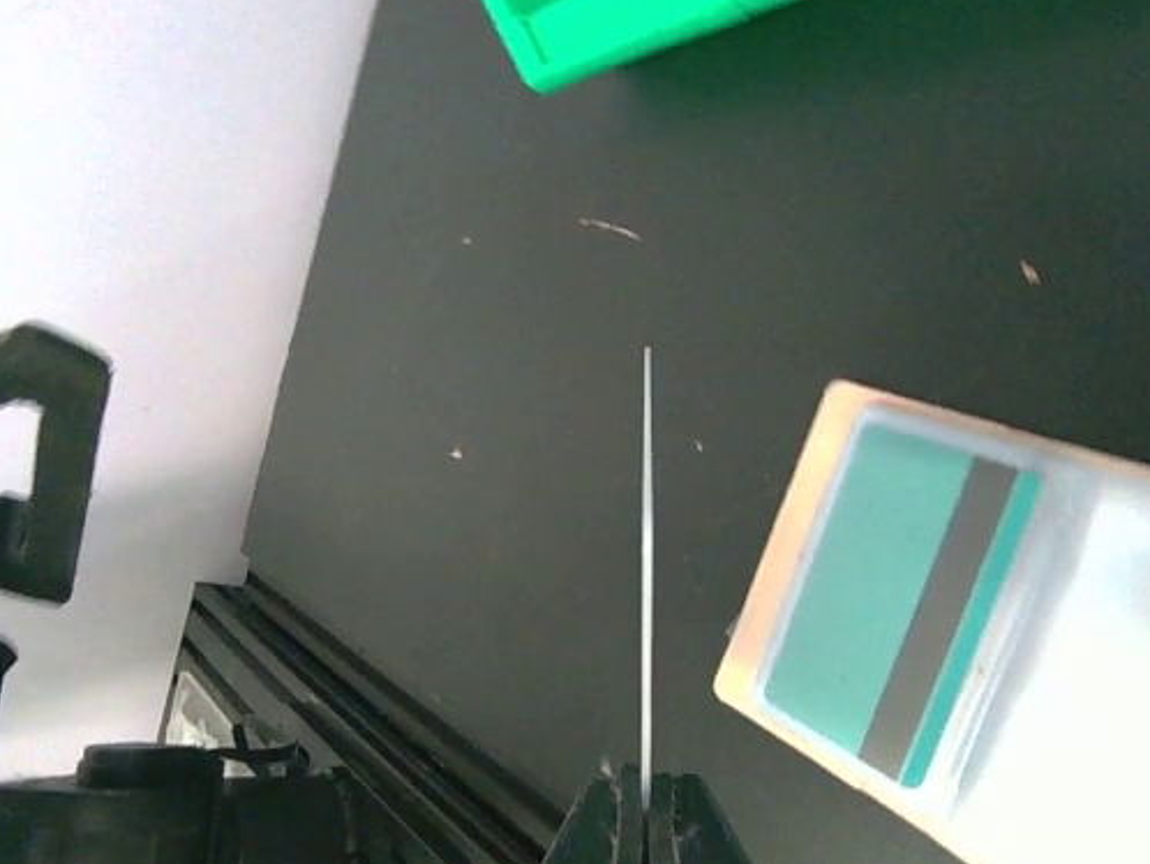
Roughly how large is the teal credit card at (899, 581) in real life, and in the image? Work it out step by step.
Physical size ~ 8.6 cm
Edges: (835, 743), (953, 447)
Apparent size = sqrt((953 - 835)**2 + (743 - 447)**2) = 319 px
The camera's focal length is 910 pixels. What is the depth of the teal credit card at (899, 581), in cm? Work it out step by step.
Depth = focal length * physical size / apparent size = 910 * 8.6 / 319 = 24.5 cm
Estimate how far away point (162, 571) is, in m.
0.65
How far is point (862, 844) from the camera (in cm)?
24.7
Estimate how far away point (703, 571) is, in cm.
30.5
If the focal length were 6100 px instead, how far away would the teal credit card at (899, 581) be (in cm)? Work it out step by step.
Depth = focal length * physical size / apparent size = 6100 * 8.6 / 319 = 164.5 cm
